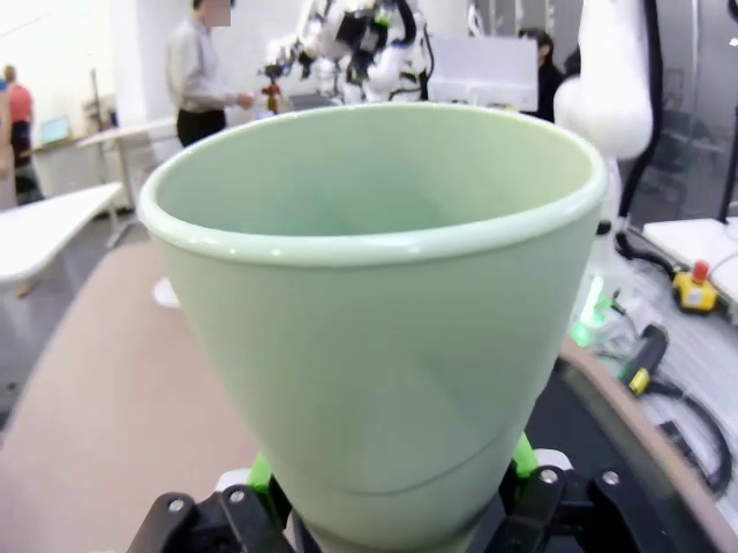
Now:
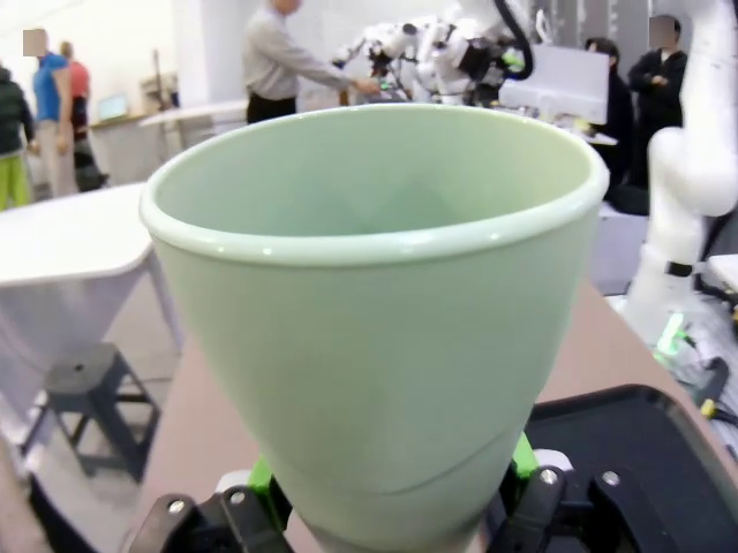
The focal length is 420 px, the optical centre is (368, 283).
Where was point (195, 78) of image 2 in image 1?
[133, 97]
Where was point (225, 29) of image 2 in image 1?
[162, 46]
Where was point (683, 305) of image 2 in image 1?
[604, 268]
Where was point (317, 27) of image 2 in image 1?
[255, 39]
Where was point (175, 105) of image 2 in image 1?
[114, 124]
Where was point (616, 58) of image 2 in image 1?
[550, 47]
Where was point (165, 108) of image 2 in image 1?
[104, 128]
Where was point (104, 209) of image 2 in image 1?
[24, 221]
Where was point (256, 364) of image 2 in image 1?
on the gripper
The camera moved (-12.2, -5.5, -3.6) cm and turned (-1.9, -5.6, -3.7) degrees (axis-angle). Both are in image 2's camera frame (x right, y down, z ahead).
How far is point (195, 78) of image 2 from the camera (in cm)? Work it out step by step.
Match in image 1: (133, 97)
Lens distortion: too large to triangulate
Depth ≈ 291.4 cm
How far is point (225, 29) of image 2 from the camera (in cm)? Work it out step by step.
Match in image 1: (162, 46)
Lens distortion: too large to triangulate
Depth ≈ 309.1 cm
